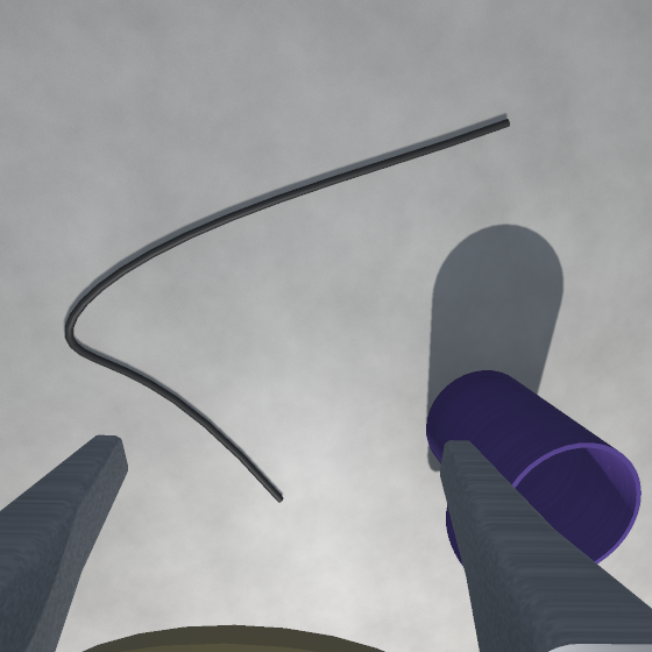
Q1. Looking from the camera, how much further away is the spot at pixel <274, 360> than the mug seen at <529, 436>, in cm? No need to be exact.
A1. 7 cm

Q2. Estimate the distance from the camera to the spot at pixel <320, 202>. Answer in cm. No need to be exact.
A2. 32 cm

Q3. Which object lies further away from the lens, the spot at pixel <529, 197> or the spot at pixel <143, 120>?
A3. the spot at pixel <529, 197>

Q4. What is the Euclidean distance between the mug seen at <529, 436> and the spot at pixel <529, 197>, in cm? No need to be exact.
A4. 17 cm

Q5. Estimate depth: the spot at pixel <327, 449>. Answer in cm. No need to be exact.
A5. 37 cm

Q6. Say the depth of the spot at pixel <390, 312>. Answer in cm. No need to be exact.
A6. 35 cm

